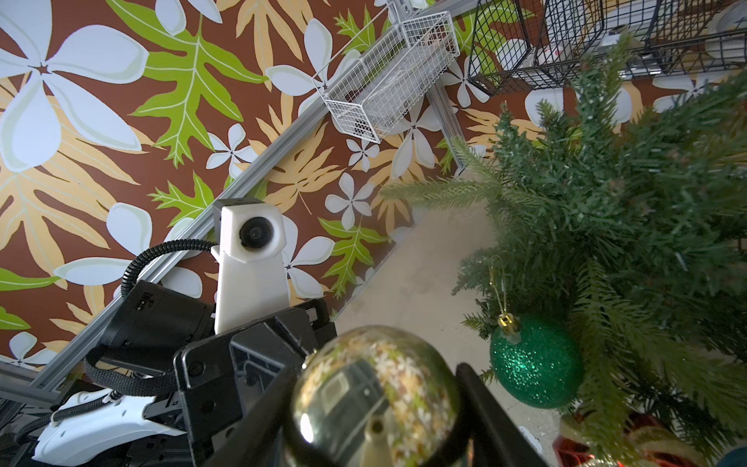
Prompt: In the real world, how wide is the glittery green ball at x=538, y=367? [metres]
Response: 0.055

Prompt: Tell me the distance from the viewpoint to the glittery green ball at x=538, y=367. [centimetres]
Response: 16.7

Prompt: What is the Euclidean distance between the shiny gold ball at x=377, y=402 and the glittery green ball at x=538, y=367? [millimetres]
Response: 152

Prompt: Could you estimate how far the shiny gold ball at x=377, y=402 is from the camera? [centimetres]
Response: 6.5

